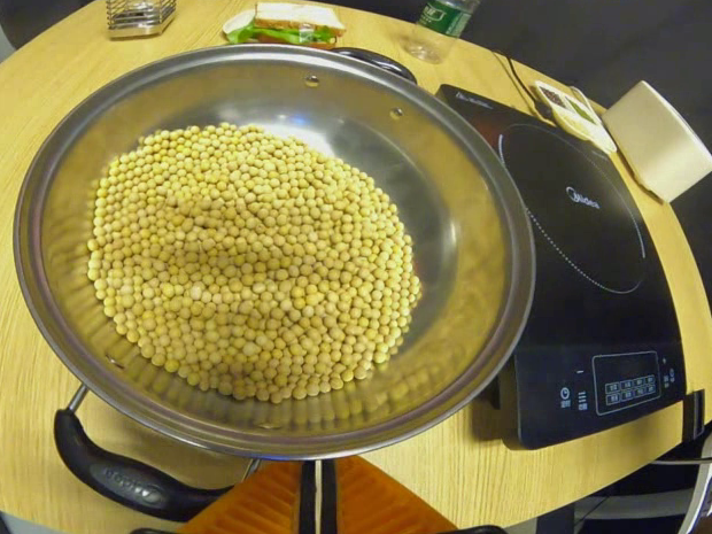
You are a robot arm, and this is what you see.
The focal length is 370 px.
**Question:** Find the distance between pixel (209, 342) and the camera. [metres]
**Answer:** 0.148 metres

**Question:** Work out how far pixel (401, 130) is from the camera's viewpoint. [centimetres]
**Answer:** 21.7 centimetres

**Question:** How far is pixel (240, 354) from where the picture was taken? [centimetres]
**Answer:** 15.1 centimetres

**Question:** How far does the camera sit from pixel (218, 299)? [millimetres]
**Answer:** 160 millimetres

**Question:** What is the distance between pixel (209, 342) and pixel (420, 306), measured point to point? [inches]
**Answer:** 4.2 inches

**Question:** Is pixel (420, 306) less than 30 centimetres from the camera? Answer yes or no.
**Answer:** yes

